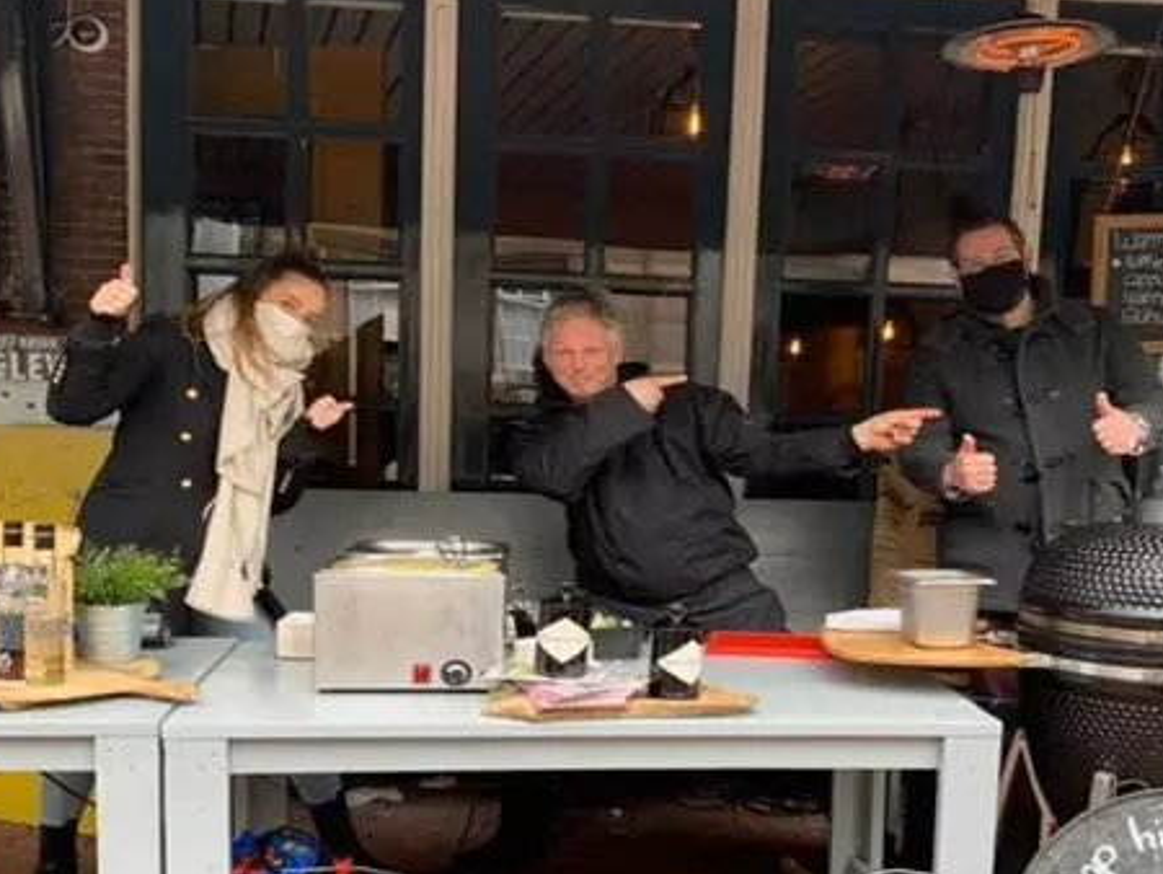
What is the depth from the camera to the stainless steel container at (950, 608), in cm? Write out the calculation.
Opposite edges: (899, 581), (993, 582)
Actual span across the line of sight ≈ 20.9 cm
Span in the image = √((993 − 899)² + (582 − 581)²) = 94 px
Focal length ≈ 1370 px
Distance = focal length × actual span / span in the image = 1370 × 20.9 / 94 = 304.6 cm
